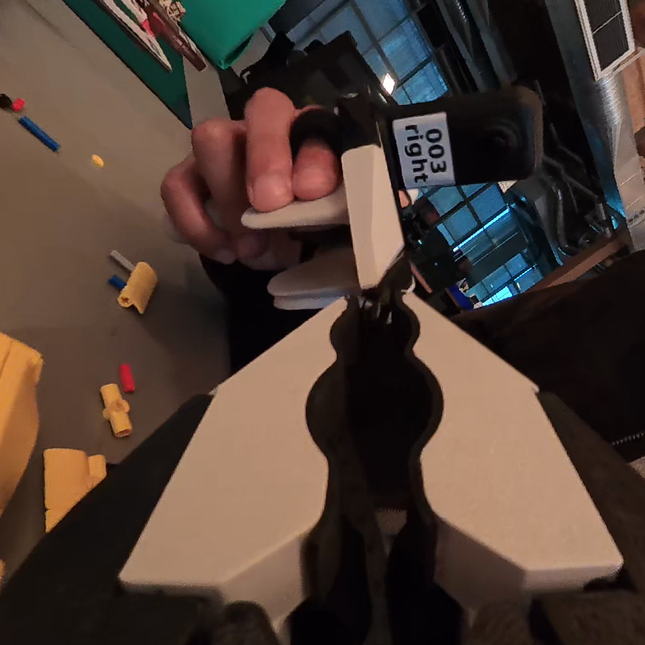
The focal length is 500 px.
the point at (403, 274) camera distance: 16.7 centimeters.
3D dist the point at (259, 592) to the point at (175, 185): 21.9 centimeters.
distance camera to the point at (62, 388): 22.5 centimeters.
real distance the point at (617, 67) to the point at (64, 51): 420.3 centimeters.
